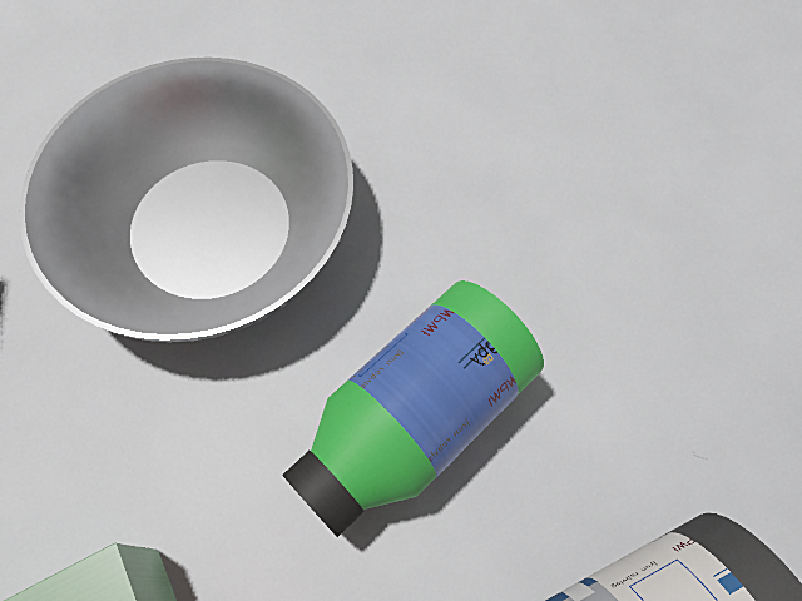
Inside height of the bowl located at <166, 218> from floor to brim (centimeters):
3.5
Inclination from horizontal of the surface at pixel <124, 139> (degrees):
45
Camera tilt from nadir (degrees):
23
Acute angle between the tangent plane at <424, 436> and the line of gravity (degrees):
57
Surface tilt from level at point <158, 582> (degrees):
90
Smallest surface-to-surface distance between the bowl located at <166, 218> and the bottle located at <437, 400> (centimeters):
3.8
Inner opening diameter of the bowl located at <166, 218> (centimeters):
13.2
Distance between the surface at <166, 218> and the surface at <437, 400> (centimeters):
16.2
